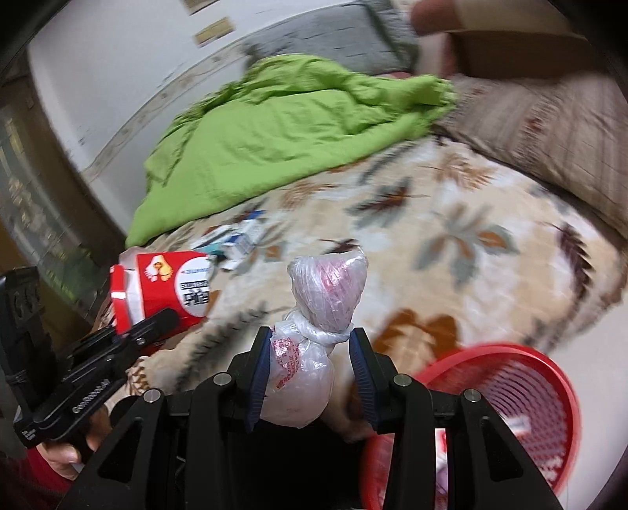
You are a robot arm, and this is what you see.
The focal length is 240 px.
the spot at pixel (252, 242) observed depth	468 mm
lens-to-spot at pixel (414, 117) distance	518 mm
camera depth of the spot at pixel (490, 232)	257 mm
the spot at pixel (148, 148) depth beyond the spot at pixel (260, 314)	569 mm
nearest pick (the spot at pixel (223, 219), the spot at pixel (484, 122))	the spot at pixel (484, 122)
